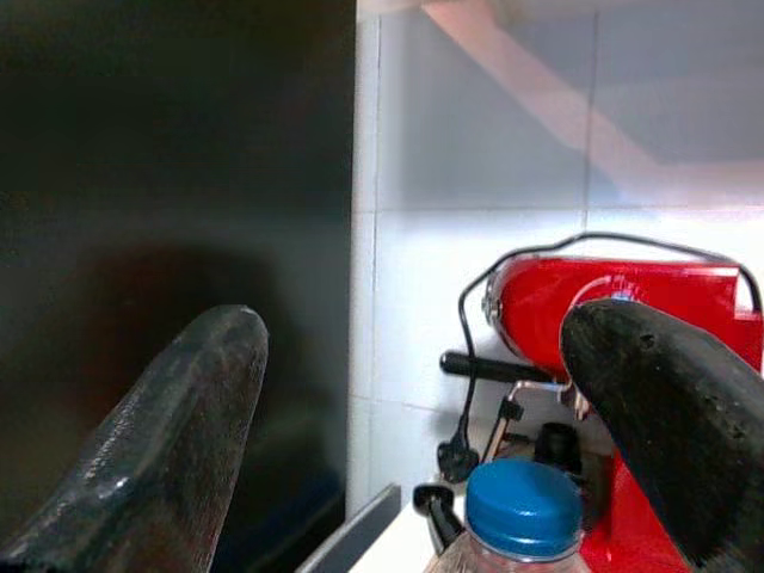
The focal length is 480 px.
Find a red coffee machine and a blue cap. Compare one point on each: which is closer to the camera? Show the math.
Red coffee machine: pixel (534, 287), depth ≈ 41.6 cm
Blue cap: pixel (523, 504), depth ≈ 12.7 cm
Depths: 12.7 < 41.6
Answer: blue cap
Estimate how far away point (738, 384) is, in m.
0.06
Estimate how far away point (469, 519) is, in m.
0.13
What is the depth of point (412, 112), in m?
0.69
